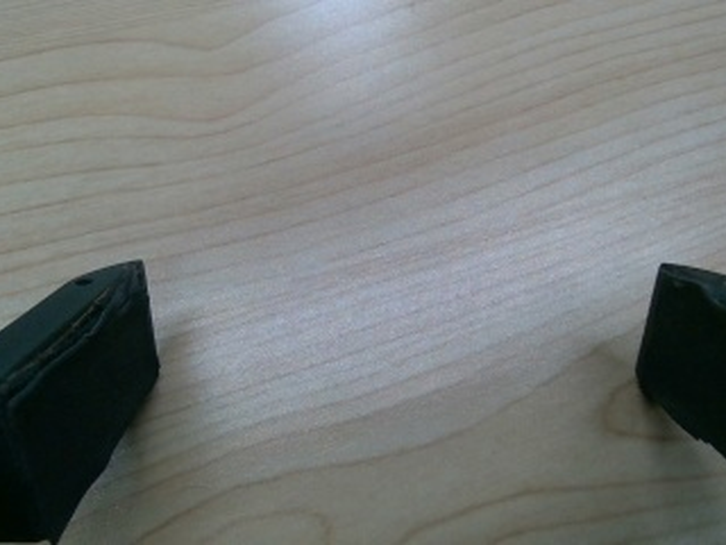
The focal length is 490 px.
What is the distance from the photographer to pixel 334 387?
0.096 meters

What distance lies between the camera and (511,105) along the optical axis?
0.411ft

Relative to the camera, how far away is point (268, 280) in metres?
0.105

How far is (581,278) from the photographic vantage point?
0.349ft

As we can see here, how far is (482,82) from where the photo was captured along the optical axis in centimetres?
12.8

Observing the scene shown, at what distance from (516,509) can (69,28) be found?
0.161 meters

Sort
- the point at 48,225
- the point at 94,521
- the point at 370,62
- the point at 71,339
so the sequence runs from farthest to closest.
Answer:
the point at 370,62, the point at 48,225, the point at 94,521, the point at 71,339

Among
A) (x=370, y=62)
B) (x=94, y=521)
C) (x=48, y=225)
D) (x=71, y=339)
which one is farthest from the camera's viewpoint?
(x=370, y=62)

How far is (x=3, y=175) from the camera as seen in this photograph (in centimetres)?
11.3

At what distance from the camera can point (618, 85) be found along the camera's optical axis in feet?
0.422

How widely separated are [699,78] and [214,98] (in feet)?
0.412

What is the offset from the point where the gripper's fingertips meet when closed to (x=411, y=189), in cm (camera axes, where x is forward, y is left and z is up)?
(0.3, -0.5, 2.1)

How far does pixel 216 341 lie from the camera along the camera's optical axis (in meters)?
0.099

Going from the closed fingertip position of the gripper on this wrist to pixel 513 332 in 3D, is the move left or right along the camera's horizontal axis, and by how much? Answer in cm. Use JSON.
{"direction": "right", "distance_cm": 2.5}

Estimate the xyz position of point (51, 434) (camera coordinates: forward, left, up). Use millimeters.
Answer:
(60, 39, -20)

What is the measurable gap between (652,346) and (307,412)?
0.201ft

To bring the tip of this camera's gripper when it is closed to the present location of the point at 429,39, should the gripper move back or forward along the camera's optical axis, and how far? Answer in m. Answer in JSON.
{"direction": "forward", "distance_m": 0.022}

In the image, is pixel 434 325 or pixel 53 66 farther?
pixel 53 66

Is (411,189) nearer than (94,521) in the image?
No

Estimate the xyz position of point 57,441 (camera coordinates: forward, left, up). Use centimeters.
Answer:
(6.1, 3.9, -2.2)

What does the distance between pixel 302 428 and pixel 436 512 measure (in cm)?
2.8

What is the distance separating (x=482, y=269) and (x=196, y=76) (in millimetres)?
88

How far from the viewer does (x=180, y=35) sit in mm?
133

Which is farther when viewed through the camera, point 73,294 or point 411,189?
point 411,189

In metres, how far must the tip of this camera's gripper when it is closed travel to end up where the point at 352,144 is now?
0.035

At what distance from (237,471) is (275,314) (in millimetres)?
31

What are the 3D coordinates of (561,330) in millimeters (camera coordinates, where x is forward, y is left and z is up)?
(102, -40, -12)
